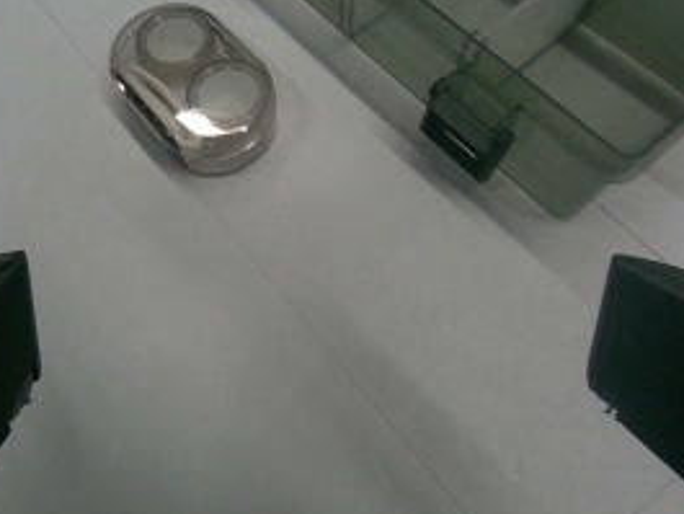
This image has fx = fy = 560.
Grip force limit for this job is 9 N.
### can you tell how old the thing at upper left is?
No, I can't tell its age from a photo.

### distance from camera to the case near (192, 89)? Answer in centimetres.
Roughly 17.2 cm.

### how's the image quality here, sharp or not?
Not very sharp; it's a bit soft and grainy, with dull lighting.

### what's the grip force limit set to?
The grip force limit is 9 N.

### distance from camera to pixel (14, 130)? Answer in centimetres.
It's roughly 18.5 cm from the lens.

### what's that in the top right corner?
It's a see-through green plastic box with a dark latch on its side.

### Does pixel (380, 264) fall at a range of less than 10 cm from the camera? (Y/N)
N

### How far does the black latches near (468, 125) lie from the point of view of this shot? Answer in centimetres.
Looks like 16.3 cm.

